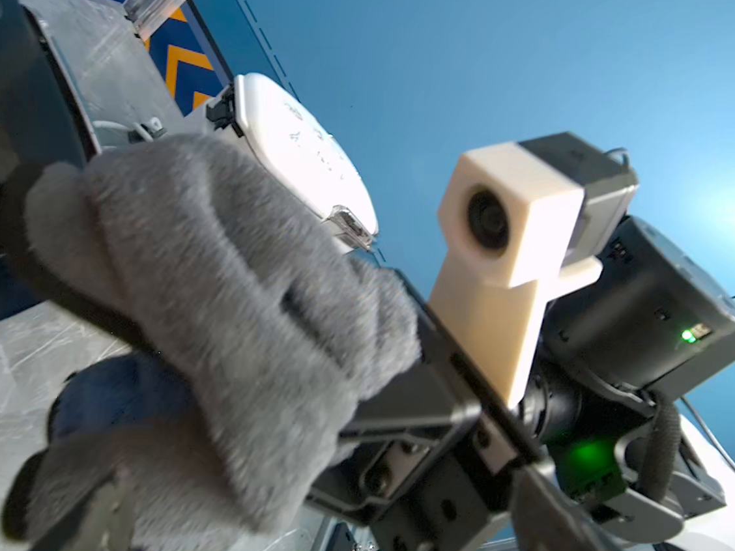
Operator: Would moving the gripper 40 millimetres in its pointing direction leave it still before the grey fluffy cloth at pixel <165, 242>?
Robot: No
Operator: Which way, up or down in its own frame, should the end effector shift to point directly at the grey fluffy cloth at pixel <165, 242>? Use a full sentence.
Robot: To aim directly at the grey fluffy cloth at pixel <165, 242>, the end effector must shift, in its own frame, up.
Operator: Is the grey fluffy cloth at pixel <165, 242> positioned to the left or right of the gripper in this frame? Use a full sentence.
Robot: The side of the gripper that the grey fluffy cloth at pixel <165, 242> is on is the left.
